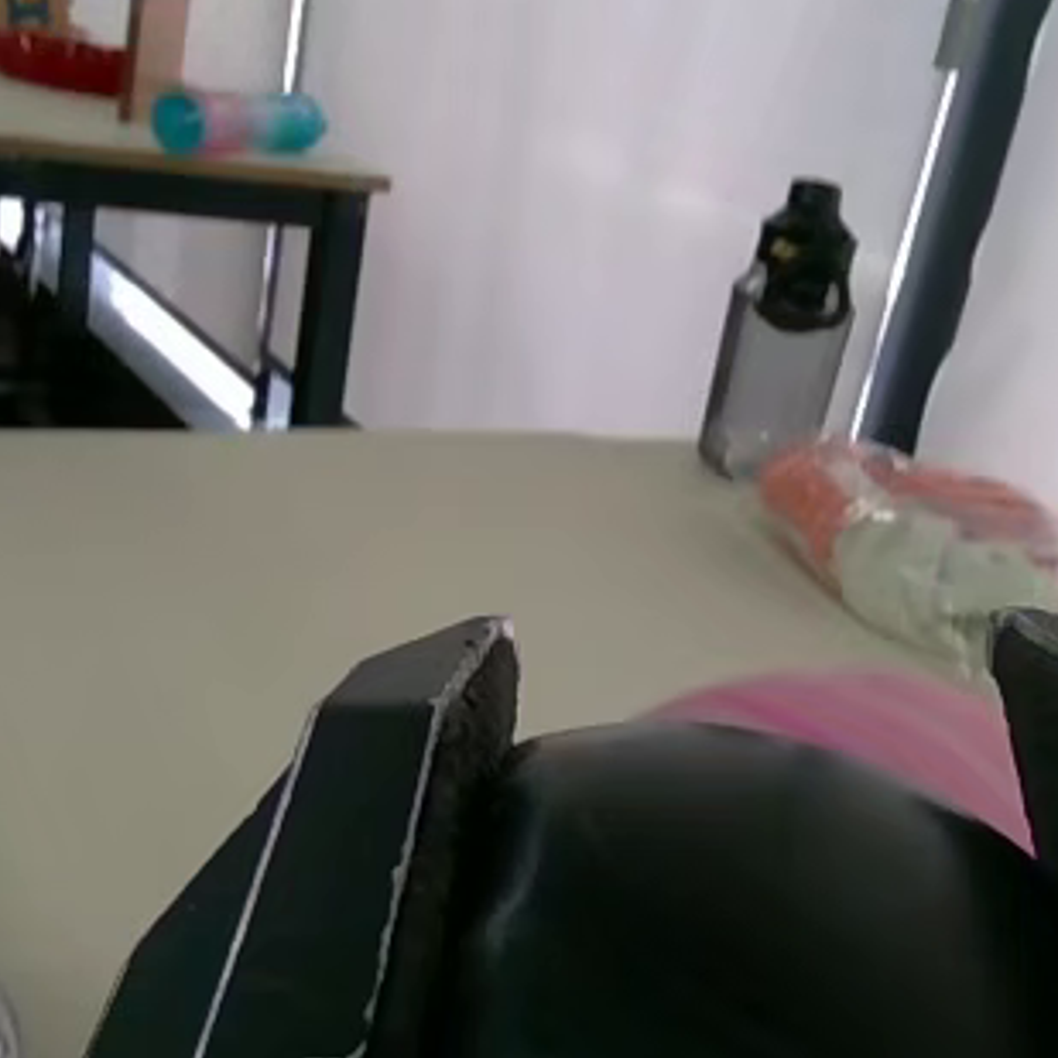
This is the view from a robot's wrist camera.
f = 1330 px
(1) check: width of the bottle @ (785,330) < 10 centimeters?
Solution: yes
